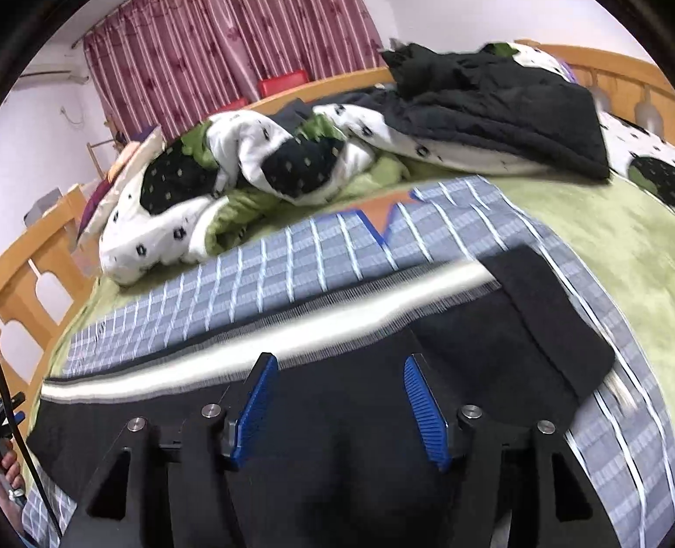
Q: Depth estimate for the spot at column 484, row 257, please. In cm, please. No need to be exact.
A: Approximately 26 cm.
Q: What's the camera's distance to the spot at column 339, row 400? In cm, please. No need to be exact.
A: Approximately 19 cm.
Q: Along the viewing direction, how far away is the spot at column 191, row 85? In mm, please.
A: Approximately 1475 mm.
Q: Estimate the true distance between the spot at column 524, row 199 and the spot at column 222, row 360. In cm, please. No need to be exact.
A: Approximately 49 cm.
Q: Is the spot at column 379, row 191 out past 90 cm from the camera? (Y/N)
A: N.
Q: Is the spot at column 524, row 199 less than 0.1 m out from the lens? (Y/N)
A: N.
